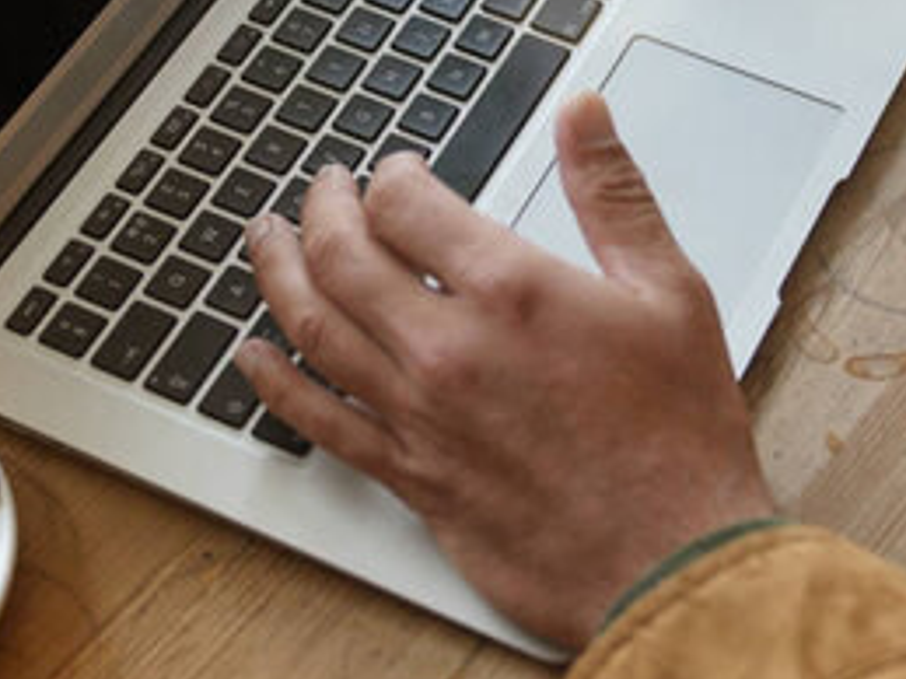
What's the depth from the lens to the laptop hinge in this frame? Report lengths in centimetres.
79
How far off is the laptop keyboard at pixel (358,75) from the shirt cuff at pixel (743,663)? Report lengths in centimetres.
26
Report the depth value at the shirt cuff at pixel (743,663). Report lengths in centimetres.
63
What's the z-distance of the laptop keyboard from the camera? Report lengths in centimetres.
78
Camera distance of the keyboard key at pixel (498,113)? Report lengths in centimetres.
77
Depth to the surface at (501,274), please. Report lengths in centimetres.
70
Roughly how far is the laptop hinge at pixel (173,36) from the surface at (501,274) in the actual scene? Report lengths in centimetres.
17
